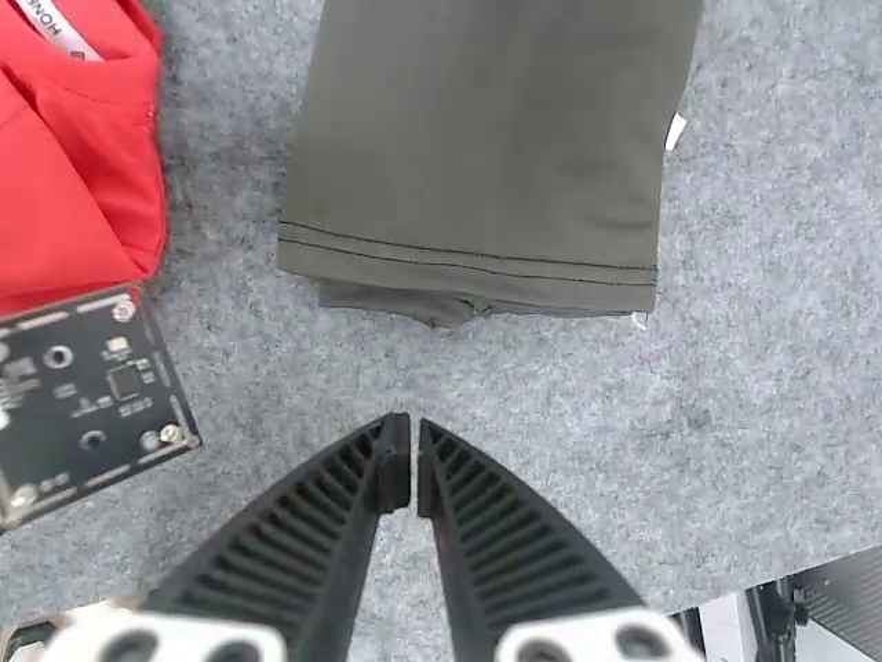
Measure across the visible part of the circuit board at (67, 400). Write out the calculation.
Actual size ≈ 3.8 cm
Opposite edges: (32, 312), (102, 487)
Size in pixels = √((102 - 32)² + (487 - 312)²) = 188 px
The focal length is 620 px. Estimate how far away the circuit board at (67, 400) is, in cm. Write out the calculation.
Depth = focal length × actual size / size in pixels = 620 × 3.8 / 188 = 12.5 cm
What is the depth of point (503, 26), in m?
0.25
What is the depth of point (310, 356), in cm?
27.1
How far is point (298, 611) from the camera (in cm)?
8.1
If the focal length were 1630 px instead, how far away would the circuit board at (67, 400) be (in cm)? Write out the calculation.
Depth = focal length × actual size / size in pixels = 1630 × 3.8 / 188 = 32.9 cm
